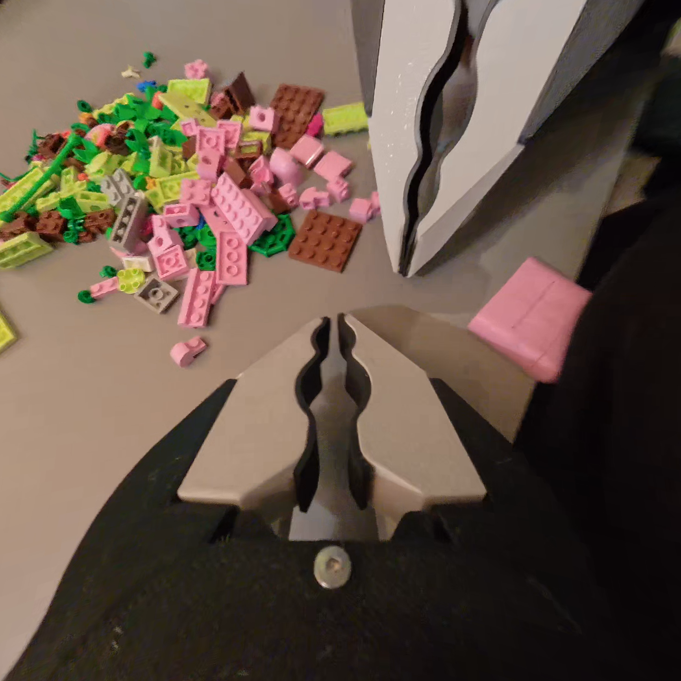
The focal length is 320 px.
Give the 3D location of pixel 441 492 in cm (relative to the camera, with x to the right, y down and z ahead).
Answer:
(2.1, 3.2, 6.4)

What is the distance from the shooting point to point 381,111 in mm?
126

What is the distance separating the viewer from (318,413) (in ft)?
0.500

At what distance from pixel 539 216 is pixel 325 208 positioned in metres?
0.117

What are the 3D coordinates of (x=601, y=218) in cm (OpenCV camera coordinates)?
(13.8, -6.3, 17.2)

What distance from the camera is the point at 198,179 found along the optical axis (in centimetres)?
19.3

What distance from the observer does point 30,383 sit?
17.2 cm

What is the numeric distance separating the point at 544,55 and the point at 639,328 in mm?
101

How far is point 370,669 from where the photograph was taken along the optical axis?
39 mm

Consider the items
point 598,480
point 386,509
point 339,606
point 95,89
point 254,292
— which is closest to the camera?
point 339,606

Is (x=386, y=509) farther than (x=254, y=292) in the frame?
No

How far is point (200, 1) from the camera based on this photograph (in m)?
0.263

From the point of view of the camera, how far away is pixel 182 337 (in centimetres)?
17.2

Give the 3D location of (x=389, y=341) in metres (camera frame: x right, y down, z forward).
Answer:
(0.025, 0.002, 0.160)

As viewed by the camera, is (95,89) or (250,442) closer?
(250,442)

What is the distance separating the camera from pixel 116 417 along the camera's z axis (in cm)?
16.1

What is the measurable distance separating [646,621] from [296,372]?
0.126 meters

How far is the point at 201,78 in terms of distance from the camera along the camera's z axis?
0.731 feet

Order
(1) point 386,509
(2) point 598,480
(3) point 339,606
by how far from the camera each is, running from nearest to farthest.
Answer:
1. (3) point 339,606
2. (1) point 386,509
3. (2) point 598,480

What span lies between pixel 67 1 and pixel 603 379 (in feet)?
1.591

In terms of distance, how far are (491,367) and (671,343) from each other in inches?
2.39

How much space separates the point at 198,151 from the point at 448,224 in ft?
0.511

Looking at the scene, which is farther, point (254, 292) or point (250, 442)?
point (254, 292)
